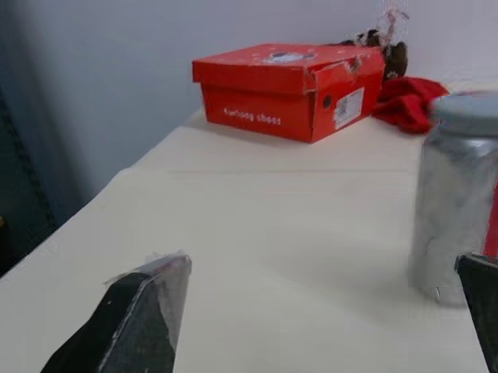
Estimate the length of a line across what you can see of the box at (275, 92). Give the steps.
Physical span ≈ 25.1 cm
Opposite edges: (202, 90), (376, 95)
Span in the image = √((376 - 202)² + (95 - 90)²) = 174 px
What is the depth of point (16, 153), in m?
0.844
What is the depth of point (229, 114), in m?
0.564
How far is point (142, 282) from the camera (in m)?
0.074
